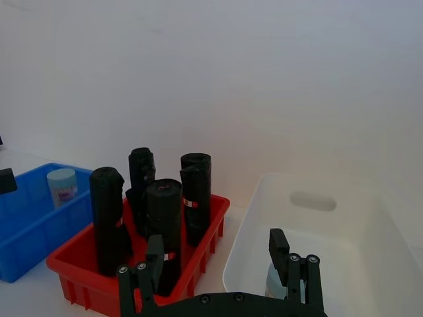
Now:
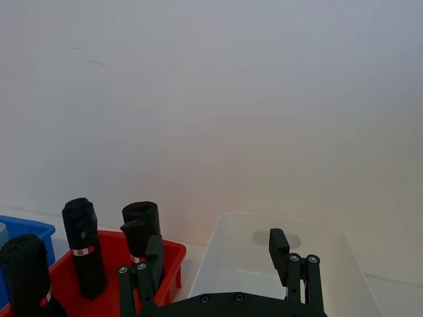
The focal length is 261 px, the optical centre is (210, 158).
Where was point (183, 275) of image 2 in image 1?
[223, 227]
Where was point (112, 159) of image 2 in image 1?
[164, 122]
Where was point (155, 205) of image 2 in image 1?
[209, 156]
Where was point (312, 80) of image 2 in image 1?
[361, 51]
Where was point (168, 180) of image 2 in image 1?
[214, 143]
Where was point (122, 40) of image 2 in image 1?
[183, 11]
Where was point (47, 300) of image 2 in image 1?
[121, 223]
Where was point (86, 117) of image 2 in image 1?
[143, 82]
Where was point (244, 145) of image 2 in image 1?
[289, 112]
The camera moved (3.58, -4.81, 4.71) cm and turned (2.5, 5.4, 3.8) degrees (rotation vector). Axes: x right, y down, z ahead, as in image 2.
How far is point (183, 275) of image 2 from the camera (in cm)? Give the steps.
Same point in image 1: (223, 227)
Lens distortion: small
Corrected for the turn = (223, 227) rotated by (-2.5, -5.4, -3.8) degrees = (203, 239)
Disparity in y = 239 - 275 = -36 px
Pixels from centre = 239 - 158 = 81 px
Depth = (focal length * move down - pixels from centre * move ahead) / disparity = (261 * (-4.81) - 81 * 4.71) / (-36) = (-1255.41 - 381.51) / (-36) = -1636.92 / (-36) = 45.5 cm
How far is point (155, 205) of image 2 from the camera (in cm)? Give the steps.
Same point in image 1: (209, 156)
Lens distortion: small
Corrected for the turn = (209, 156) rotated by (-2.5, -5.4, -3.8) degrees = (185, 168)
Disparity in y = 168 - 205 = -37 px
Pixels from centre = 168 - 158 = 10 px
Depth = (focal length * move down - pixels from centre * move ahead) / disparity = (261 * (-4.81) - 10 * 4.71) / (-37) = (-1255.41 - 47.1) / (-37) = -1302.51 / (-37) = 35.2 cm
